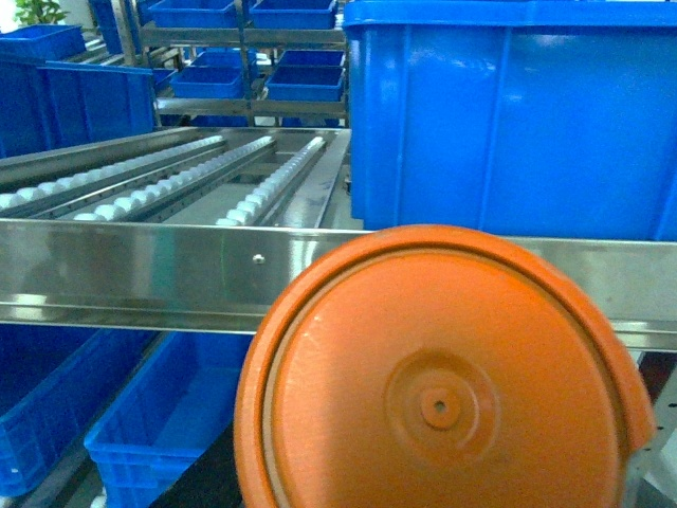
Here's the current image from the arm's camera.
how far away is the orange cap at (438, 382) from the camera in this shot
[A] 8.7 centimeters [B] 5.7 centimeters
A

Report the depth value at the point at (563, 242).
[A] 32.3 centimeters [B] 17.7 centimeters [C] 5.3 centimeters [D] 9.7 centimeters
A

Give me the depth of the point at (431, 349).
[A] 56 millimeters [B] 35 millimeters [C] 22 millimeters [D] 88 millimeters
D

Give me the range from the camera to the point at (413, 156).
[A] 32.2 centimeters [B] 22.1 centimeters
A

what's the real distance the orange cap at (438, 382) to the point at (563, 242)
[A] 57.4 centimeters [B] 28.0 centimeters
B

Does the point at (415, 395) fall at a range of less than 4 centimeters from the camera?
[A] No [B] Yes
A

